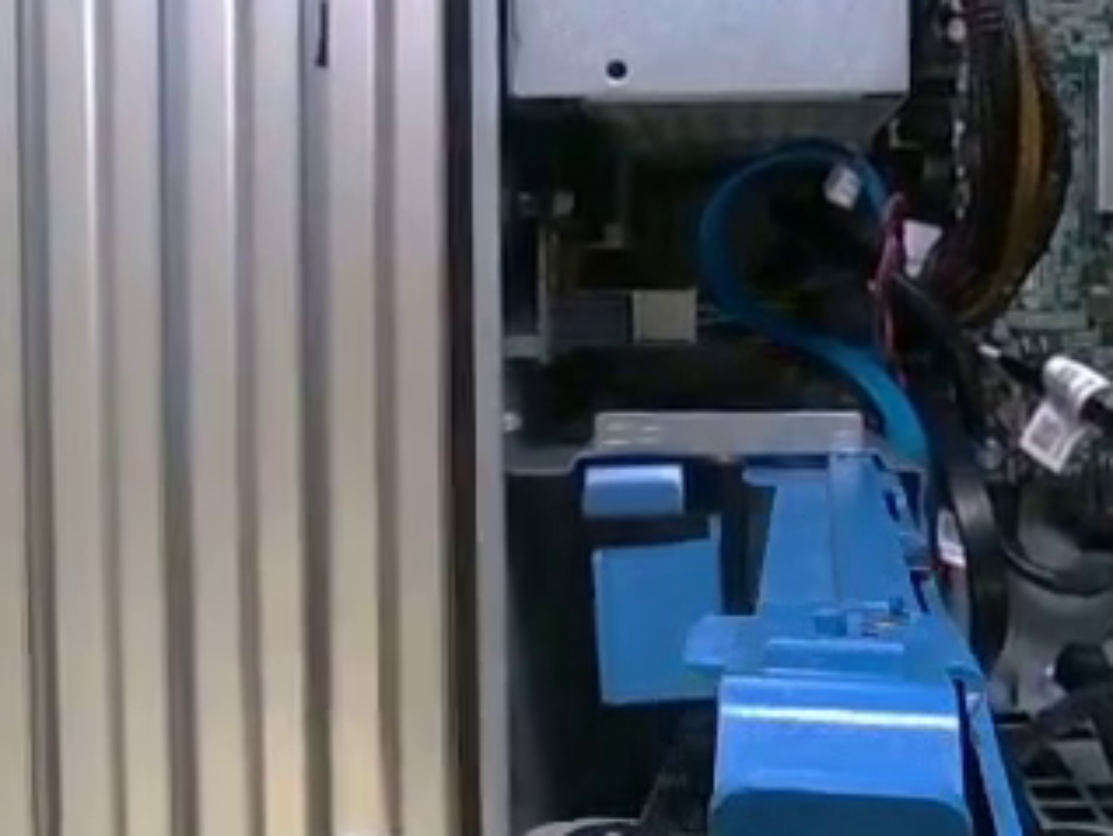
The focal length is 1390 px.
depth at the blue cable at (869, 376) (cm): 27.3
